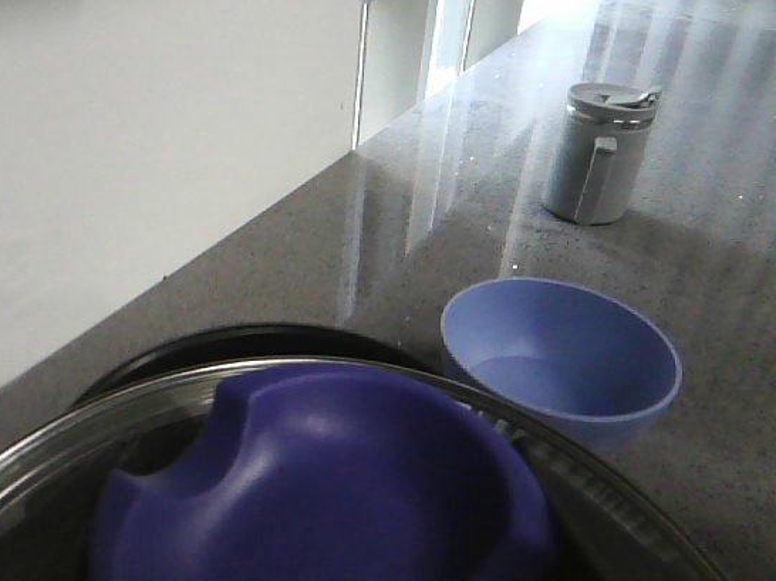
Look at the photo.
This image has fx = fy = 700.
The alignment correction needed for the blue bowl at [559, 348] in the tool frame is 18 cm right and 15 cm down.
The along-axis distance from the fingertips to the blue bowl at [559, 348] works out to 37 cm.
